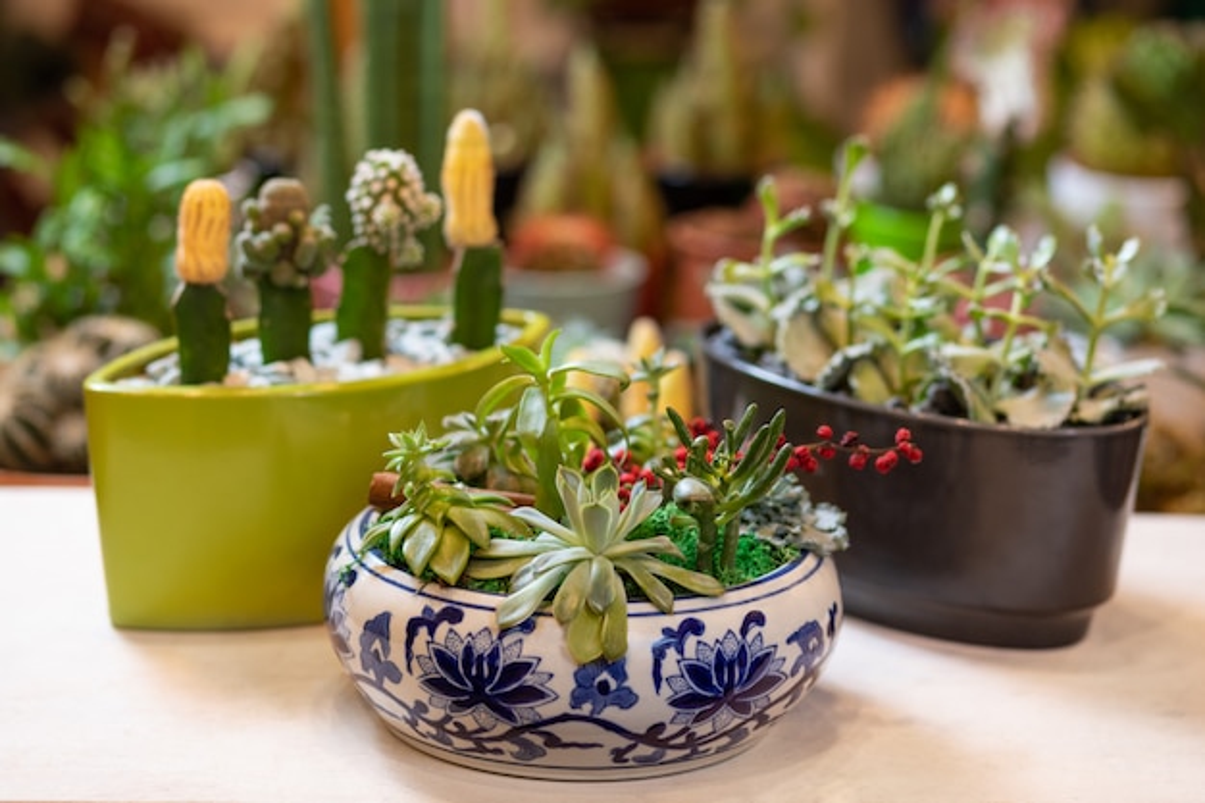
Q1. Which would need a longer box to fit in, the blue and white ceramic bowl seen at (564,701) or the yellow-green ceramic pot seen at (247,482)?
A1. Larger one: the yellow-green ceramic pot.

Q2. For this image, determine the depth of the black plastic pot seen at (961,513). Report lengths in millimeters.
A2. About 1026 mm.

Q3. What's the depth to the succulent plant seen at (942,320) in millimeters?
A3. Somewhere near 1085 mm.

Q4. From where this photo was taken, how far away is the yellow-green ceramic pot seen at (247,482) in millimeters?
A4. 1026 mm.

